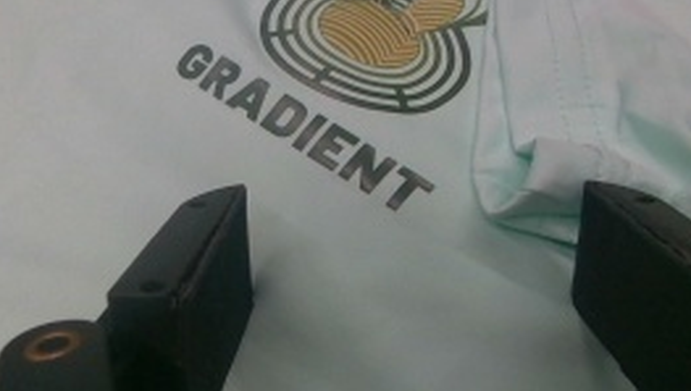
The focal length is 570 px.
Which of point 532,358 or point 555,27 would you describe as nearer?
point 532,358

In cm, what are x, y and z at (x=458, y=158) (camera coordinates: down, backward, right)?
(-0.7, -10.2, 2.0)

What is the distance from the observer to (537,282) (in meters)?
0.09

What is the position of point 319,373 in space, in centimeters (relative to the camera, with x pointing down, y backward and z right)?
(2.8, -8.9, -0.4)

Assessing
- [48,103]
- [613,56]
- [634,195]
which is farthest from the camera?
[48,103]

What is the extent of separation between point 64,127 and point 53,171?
12 mm

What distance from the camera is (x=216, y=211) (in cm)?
8.6

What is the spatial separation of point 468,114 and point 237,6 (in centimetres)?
7.1

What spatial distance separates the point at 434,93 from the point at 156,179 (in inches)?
2.37

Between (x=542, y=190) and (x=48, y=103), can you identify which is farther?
(x=48, y=103)

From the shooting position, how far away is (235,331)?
0.08 meters

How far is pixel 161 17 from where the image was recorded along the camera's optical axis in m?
0.14

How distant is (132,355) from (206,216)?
2.4cm

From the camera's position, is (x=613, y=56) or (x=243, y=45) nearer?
(x=613, y=56)

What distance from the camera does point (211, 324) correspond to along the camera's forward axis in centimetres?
7.5

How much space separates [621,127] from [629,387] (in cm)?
4.2

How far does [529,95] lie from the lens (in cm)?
10.3

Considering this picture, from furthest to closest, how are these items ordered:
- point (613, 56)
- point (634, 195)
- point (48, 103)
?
point (48, 103) → point (613, 56) → point (634, 195)

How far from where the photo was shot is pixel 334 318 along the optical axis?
0.292 feet

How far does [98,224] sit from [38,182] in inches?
0.86

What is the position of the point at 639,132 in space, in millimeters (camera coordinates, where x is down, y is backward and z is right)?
(-11, -94, 49)

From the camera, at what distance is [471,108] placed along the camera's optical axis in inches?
4.38

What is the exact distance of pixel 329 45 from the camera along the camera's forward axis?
138 millimetres
